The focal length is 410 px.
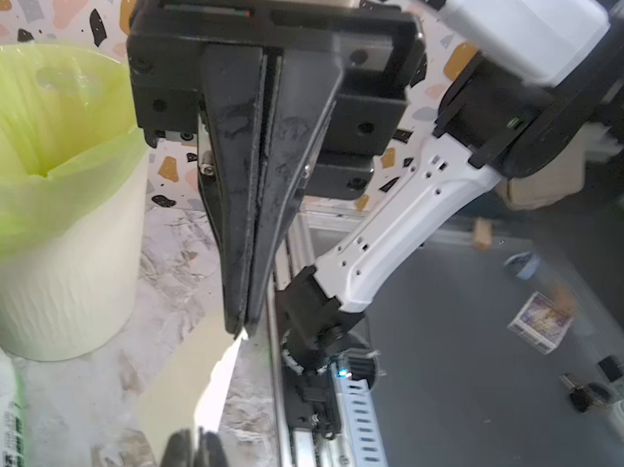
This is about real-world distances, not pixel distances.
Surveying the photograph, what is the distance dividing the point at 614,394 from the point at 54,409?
769 millimetres

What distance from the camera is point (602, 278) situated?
0.945 m

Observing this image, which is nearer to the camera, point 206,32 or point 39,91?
point 206,32

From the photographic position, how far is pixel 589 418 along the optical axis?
0.698 metres

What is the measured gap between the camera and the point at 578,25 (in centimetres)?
35.0

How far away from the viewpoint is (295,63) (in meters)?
0.133

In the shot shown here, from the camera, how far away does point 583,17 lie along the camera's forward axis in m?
0.349

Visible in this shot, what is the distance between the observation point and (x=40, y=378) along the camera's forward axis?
0.450 m

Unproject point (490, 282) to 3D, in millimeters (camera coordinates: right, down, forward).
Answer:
(294, 79, 834)

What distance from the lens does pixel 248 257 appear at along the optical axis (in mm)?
117

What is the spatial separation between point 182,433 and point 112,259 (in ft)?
1.265

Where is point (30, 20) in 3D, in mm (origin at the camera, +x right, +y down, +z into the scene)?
(-416, -302, 518)

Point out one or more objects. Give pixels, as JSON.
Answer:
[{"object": "takeout receipt", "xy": [186, 384]}]

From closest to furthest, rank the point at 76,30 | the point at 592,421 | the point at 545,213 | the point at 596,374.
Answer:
the point at 76,30 → the point at 592,421 → the point at 596,374 → the point at 545,213

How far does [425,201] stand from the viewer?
45.3 cm

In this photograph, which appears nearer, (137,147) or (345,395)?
(137,147)

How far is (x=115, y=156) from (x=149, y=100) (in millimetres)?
212

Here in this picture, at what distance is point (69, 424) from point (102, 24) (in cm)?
52.6
